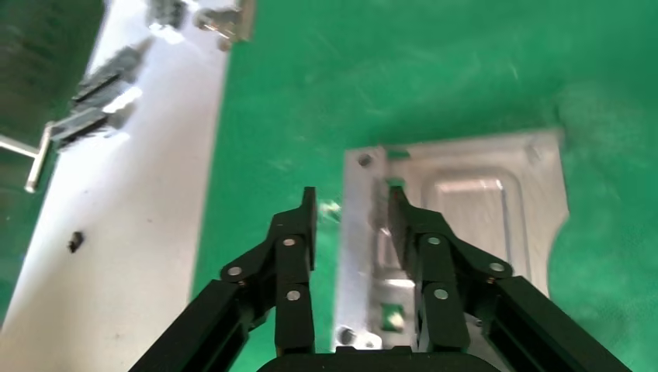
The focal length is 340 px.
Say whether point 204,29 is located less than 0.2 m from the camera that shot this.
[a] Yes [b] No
[b] No
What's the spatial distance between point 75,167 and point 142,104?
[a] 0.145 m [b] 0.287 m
[a] 0.145 m
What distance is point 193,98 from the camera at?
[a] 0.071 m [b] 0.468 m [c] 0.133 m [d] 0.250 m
[b] 0.468 m
